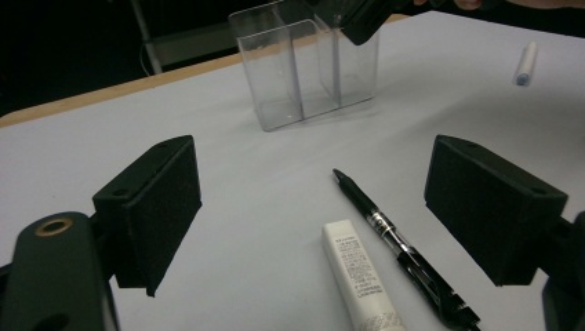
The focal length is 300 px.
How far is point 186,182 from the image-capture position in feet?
0.30

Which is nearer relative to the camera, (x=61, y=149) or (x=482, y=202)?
(x=482, y=202)

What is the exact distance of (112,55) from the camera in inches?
63.98

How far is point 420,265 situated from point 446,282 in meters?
0.02

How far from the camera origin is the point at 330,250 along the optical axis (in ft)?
0.59

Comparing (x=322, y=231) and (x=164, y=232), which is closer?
(x=164, y=232)

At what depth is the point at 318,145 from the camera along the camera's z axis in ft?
0.96

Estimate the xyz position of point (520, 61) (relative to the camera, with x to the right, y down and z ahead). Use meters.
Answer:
(0.310, -0.142, 0.403)

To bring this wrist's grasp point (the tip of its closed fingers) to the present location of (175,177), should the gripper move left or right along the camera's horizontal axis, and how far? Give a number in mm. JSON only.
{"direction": "left", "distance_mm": 43}

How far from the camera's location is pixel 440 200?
10.2 cm

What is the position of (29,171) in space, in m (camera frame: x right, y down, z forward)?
(-0.252, 0.006, 0.285)

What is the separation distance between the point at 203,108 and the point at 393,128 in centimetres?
22.2

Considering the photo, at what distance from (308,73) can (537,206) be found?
0.25 m

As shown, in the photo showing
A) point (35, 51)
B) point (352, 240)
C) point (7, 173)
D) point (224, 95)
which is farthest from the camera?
point (35, 51)

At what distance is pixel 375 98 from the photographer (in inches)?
14.20

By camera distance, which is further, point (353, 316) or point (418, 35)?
point (418, 35)

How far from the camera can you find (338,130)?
311mm

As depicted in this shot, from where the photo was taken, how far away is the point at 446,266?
0.19 metres

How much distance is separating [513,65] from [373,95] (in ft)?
0.74

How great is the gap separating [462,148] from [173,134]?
0.963 ft

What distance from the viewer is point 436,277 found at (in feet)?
0.56

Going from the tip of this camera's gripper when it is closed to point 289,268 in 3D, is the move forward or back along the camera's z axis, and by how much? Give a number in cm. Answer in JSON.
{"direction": "forward", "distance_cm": 8.0}

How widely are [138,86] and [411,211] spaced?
44.9 centimetres

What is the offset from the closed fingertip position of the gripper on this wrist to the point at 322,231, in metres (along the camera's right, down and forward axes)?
(0.009, 0.040, 0.082)

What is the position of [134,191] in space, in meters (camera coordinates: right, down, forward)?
(-0.036, 0.006, 0.068)

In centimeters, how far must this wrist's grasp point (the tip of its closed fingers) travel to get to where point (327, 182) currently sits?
14.1

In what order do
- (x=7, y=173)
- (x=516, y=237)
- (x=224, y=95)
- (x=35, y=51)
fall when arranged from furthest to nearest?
(x=35, y=51) > (x=224, y=95) > (x=7, y=173) > (x=516, y=237)
